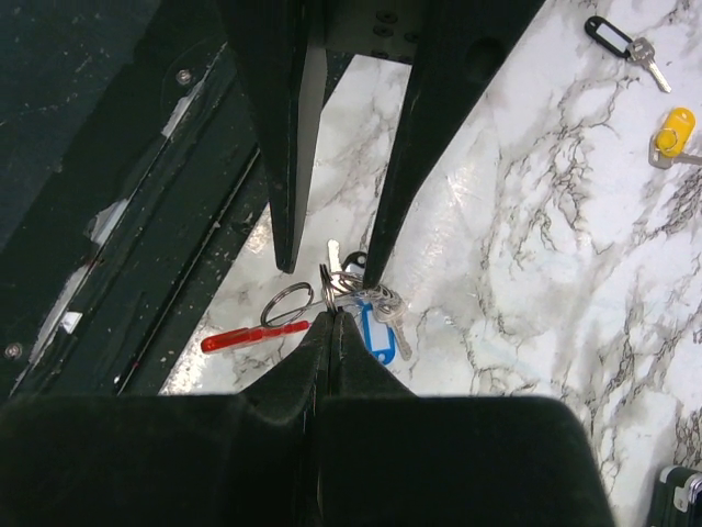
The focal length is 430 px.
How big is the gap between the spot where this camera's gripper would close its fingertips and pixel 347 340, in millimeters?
33

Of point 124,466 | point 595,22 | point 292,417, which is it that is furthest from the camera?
point 595,22

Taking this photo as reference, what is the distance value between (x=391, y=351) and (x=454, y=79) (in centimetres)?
25.4

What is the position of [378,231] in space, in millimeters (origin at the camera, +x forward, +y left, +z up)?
(128, -7, 10)

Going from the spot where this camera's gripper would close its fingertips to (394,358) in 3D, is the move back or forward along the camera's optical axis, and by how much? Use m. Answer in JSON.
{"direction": "forward", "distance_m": 0.176}

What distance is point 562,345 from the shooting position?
1.095 ft

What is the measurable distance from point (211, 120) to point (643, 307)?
1.232 ft

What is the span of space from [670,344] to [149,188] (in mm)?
428

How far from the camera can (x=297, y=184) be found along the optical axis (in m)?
0.125

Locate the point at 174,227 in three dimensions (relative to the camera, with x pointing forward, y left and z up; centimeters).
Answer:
(33.0, 13.7, 2.9)

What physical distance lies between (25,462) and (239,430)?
0.054 feet

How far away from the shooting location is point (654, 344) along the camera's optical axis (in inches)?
13.32

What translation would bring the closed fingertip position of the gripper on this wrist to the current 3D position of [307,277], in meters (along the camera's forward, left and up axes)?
(0.180, 0.029, 0.011)

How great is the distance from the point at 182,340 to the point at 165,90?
19.6cm

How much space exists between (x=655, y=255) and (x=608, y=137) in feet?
0.342

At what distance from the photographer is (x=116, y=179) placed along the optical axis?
32.7 cm

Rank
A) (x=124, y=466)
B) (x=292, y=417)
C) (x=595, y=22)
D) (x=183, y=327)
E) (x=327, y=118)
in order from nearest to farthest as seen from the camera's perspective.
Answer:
(x=124, y=466) < (x=292, y=417) < (x=183, y=327) < (x=327, y=118) < (x=595, y=22)

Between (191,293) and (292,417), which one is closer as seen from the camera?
(292,417)

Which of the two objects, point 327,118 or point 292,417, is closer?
point 292,417

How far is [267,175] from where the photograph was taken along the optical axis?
0.119m

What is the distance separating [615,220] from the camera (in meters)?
0.349

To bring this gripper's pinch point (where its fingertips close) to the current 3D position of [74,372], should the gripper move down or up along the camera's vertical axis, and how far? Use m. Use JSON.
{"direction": "down", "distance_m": 0.059}

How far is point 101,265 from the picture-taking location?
32.2 centimetres

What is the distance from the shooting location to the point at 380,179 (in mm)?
342

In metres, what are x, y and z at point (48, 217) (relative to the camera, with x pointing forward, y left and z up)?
(0.321, 0.230, 0.036)

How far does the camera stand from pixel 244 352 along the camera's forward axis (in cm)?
31.9
